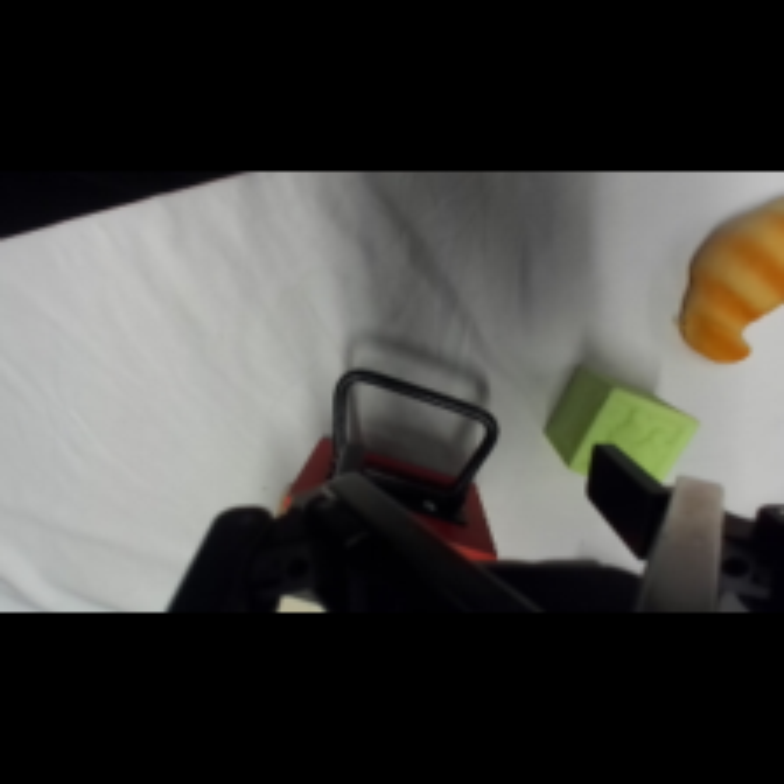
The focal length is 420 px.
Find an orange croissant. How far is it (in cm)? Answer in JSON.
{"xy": [740, 274], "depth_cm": 24.1}
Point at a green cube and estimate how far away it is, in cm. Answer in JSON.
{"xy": [593, 411], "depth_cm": 24.8}
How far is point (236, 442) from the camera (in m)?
0.32
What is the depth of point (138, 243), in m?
0.28
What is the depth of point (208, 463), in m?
0.33
